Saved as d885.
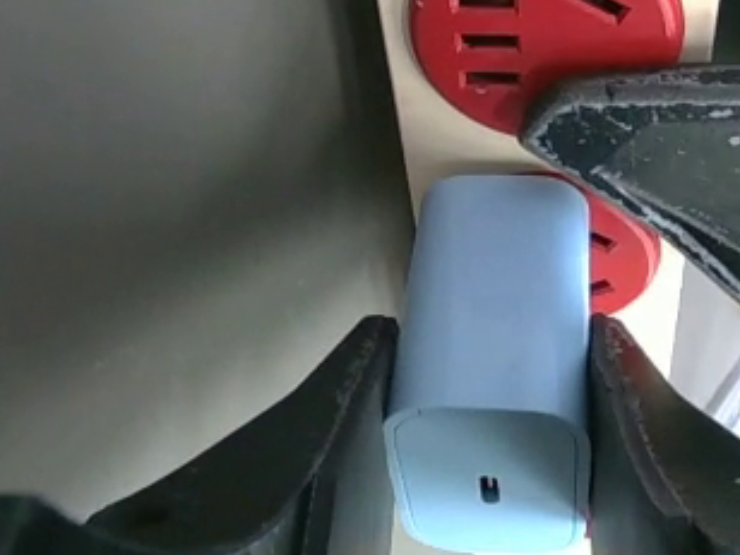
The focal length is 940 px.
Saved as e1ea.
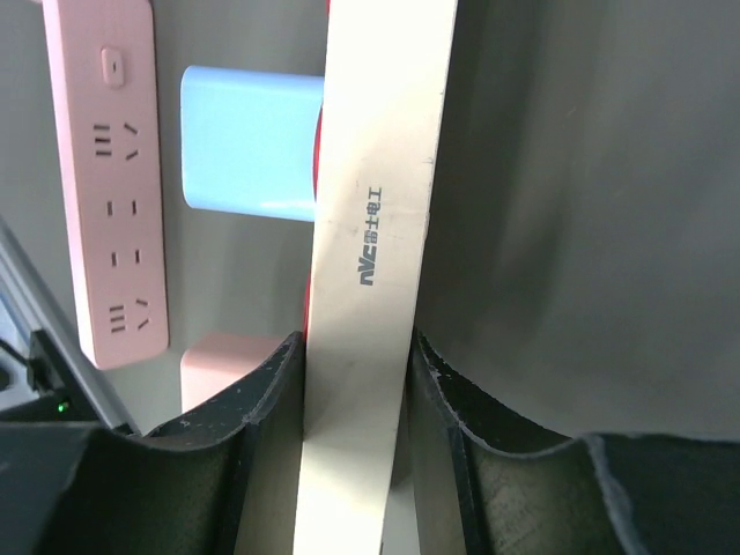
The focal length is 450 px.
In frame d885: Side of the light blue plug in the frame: right.
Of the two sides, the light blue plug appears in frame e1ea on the left.
